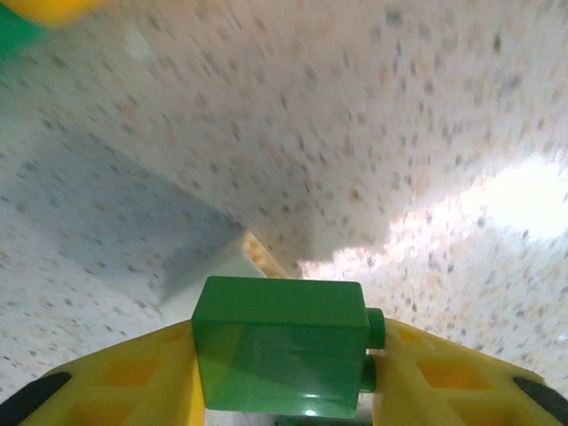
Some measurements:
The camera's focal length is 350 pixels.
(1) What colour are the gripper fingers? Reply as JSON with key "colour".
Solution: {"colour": "yellow"}
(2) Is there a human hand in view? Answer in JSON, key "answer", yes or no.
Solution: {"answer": "no"}
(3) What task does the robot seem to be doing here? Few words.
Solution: picking and placing toy blocks
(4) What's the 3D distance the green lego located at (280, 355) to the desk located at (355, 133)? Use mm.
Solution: Roughly 66 mm
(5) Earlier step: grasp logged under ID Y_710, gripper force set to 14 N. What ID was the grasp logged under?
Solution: Y_710
